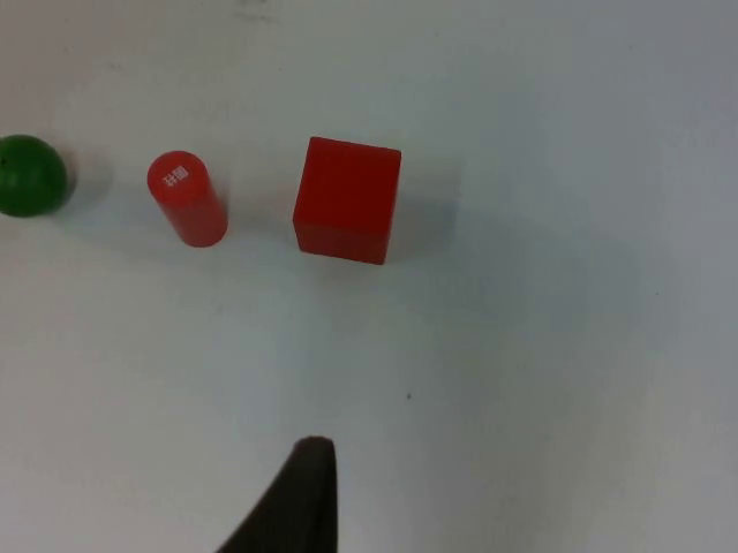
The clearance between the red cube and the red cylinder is 4.1cm.
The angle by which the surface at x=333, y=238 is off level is 86°.
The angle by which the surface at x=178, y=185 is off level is 5°.
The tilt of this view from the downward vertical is 19°.
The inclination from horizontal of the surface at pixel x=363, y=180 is 0°.
